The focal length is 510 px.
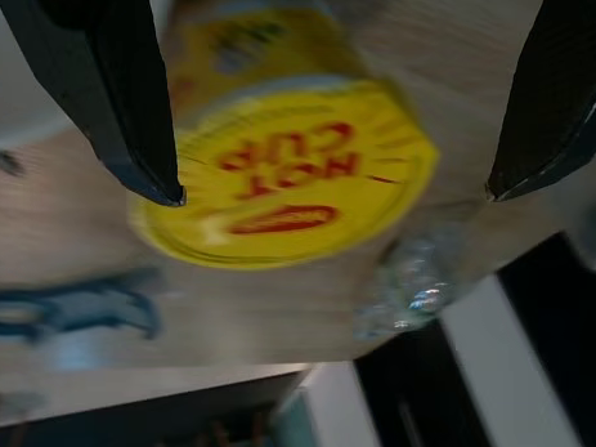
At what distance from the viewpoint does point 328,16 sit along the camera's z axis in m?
0.165

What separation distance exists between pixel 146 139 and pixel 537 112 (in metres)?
0.067

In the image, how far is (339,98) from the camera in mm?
133

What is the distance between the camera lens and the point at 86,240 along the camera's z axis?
1.094 feet

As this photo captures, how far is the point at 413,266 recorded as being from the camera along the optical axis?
0.451 m

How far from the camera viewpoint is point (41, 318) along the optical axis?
15.45 inches

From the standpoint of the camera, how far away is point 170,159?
10.4 cm

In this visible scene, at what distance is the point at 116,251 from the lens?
35.2cm

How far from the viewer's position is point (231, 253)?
0.189 metres

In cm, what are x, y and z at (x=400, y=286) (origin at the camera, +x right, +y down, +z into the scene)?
(9.5, 5.9, 47.8)

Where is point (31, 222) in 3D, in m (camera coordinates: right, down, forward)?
(-0.159, -0.001, 0.304)

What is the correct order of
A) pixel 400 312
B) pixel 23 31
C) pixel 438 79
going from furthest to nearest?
1. pixel 400 312
2. pixel 438 79
3. pixel 23 31

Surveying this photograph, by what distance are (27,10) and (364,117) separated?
9.3 cm

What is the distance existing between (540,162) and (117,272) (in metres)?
0.337

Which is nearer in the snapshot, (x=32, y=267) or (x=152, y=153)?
(x=152, y=153)

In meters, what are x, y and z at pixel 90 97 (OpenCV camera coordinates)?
(-0.029, -0.018, 0.073)

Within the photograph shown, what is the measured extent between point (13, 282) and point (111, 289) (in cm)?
6.6

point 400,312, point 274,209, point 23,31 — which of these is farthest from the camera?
point 400,312

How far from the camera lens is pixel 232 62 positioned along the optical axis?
13.9 centimetres

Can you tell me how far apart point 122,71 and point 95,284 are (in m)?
0.331

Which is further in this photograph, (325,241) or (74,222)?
(74,222)

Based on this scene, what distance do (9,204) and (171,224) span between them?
16.9 centimetres
